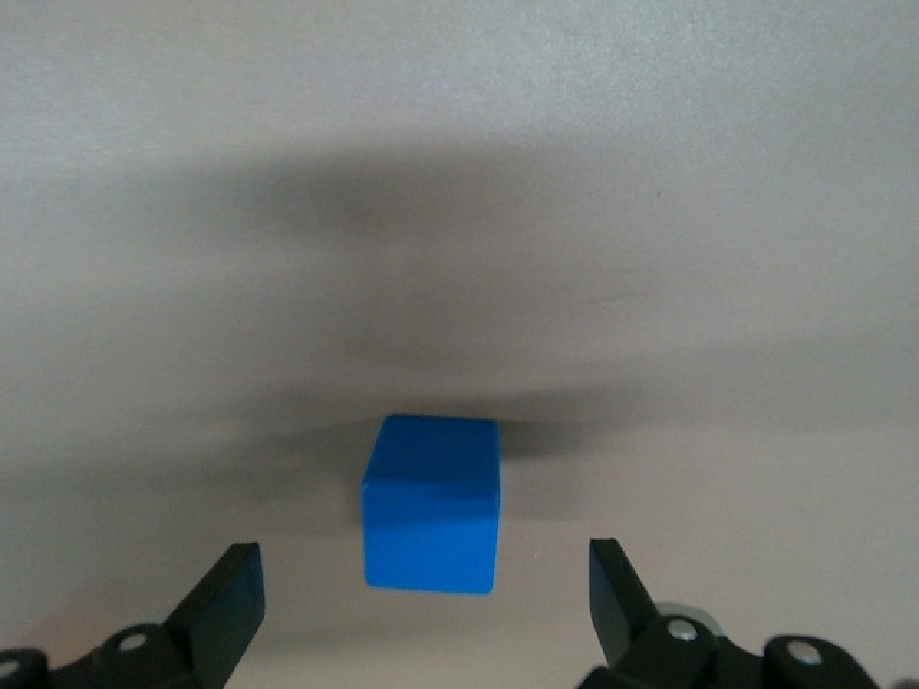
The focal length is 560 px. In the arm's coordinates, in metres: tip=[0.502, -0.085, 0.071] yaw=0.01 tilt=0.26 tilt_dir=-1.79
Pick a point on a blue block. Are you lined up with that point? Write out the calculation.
Blue block: at (432, 480)
Where the gripper would land: (440, 457)
Gap right in the image ~ -0.002 m
Gap up in the image ~ -0.004 m
Image right, in the arm's axes = (cos(yaw), sin(yaw)) = (cos(0.01), sin(0.01)) = (1.000, 0.010)
Image up, in the arm's axes = (-sin(yaw), cos(yaw)) = (-0.010, 1.000)
Move = gap right * image right + gap up * image up = -0.002 * (1.000, 0.010) + (-0.004) * (-0.010, 1.000) = (-0.002, -0.004) m
New position = tip + move = (0.502, -0.085) + (-0.002, -0.004) = (0.500, -0.089) m
Distance to move = sqrt((-0.002)**2 + (-0.004)**2) = 0.004 m
Lined up (within 0.02 m)? 0.004 < 0.02, so yes
